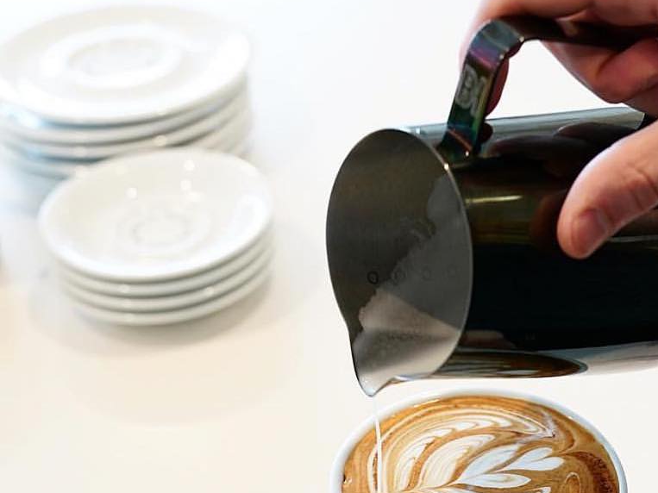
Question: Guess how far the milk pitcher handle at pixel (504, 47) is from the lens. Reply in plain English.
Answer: 0.595 meters from the camera.

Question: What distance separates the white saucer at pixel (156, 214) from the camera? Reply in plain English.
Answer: Around 0.933 meters.

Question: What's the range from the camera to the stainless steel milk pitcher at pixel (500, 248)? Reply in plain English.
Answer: The depth is 0.587 meters.

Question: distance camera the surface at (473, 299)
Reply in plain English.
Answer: That's 0.587 meters.

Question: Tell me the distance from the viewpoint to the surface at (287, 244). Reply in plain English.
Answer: 0.947 meters from the camera.

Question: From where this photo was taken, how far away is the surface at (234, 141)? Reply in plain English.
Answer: Its depth is about 0.997 meters.

